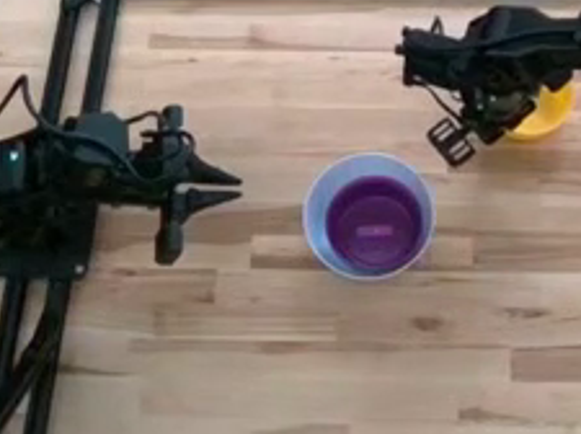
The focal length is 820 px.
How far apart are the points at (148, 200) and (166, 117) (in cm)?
10.0
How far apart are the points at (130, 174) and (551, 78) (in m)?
0.498
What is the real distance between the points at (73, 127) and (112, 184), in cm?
9.7
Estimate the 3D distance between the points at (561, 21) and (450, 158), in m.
0.242
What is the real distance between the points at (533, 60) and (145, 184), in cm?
43.3
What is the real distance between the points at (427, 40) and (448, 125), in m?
0.137
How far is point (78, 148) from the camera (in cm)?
82.1
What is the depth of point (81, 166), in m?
0.828
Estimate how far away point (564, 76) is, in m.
0.990
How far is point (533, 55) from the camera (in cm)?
79.7
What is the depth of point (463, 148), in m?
0.972
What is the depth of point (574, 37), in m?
0.783
